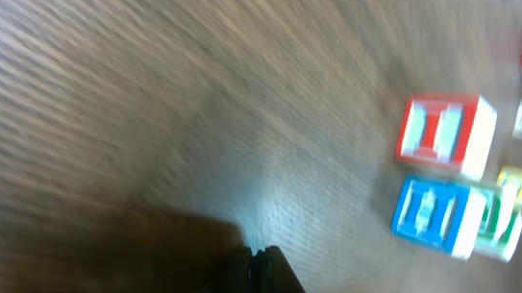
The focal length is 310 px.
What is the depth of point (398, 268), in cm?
17.5
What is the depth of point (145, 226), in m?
0.075
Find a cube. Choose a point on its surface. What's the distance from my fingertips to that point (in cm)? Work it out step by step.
Where the fingertips would meet: pixel (255, 263), depth ≈ 9.5 cm
Cube: pixel (447, 129), depth ≈ 13.3 cm
Ahead = object depth − fingertip depth = 13.3 − 9.5 = 3.8 cm
Right of the fingertips ≈ 8.2 cm
Down from the fingertips ≈ -4.4 cm
Distance = √(ahead² + right² + down²) = √(3.8² + 8.2² + (-4.4)²) = 10.1 cm
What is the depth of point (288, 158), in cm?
10.3
